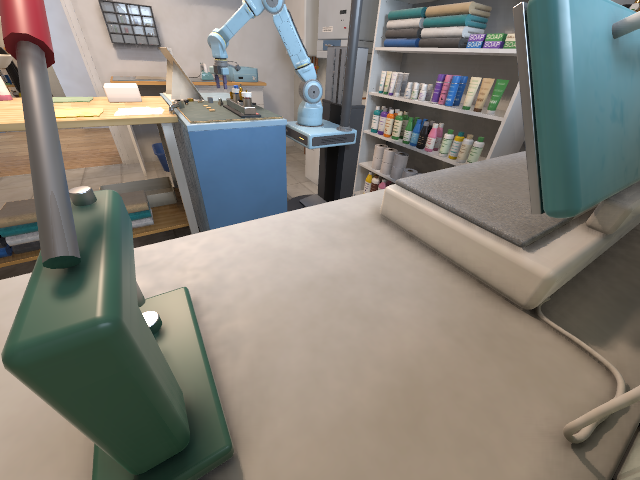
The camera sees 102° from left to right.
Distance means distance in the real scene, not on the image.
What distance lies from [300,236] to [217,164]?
38.38 inches

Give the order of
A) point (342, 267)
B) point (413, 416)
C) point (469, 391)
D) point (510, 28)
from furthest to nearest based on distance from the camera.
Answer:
point (510, 28) → point (342, 267) → point (469, 391) → point (413, 416)

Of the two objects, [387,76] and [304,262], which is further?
[387,76]

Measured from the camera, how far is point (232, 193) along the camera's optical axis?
137.1cm

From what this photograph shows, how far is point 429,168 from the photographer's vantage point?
211.9 cm

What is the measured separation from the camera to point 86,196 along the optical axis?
0.188 meters

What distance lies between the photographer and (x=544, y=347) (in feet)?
1.016

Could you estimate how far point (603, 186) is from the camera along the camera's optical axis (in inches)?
12.77

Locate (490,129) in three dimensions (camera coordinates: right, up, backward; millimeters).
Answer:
(1092, 708, -1670)

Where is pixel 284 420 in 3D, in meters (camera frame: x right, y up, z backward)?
(-0.032, -0.162, -0.233)

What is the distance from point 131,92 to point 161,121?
45.9 cm

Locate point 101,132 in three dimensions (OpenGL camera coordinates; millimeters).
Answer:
(-3421, 1683, -4082)

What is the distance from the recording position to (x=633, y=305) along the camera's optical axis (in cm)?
37.5

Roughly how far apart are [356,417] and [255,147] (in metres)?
1.292

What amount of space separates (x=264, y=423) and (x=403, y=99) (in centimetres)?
205.2

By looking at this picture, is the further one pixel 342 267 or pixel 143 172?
pixel 143 172

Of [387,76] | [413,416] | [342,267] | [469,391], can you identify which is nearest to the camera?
[413,416]

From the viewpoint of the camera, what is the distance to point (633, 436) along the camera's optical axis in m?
0.246

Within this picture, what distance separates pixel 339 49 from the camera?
1.422m

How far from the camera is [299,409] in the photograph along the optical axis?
0.792ft

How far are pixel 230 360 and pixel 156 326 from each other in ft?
0.280

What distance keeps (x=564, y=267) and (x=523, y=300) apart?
62mm
